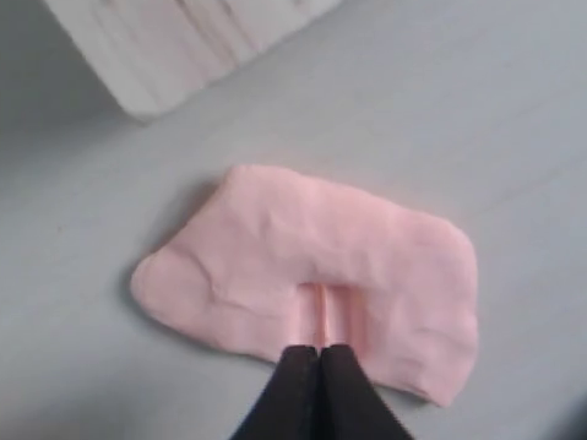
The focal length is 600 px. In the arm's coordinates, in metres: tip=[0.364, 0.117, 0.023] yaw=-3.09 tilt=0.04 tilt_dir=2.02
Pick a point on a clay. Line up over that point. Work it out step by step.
Clay: pixel (292, 257)
Where the gripper would land: (315, 307)
Error right in the picture ≈ -0.006 m
Error up in the picture ≈ 0.014 m
Picture right, in the arm's axes = (cos(yaw), sin(yaw)) = (cos(-3.09), sin(-3.09)) = (-0.999, -0.052)
Picture up, in the arm's axes = (-sin(yaw), cos(yaw)) = (0.052, -0.999)
Move = error right · picture right + error up · picture up = -0.006 · (-0.999, -0.052) + 0.014 · (0.052, -0.999) = (0.007, -0.014) m
New position = tip + move = (0.364, 0.117) + (0.007, -0.014) = (0.371, 0.103) m
Length of the move = √(0.007² + (-0.014)²) = 0.016 m
Lined up already (within 0.02 m)? 0.016 < 0.02, so yes
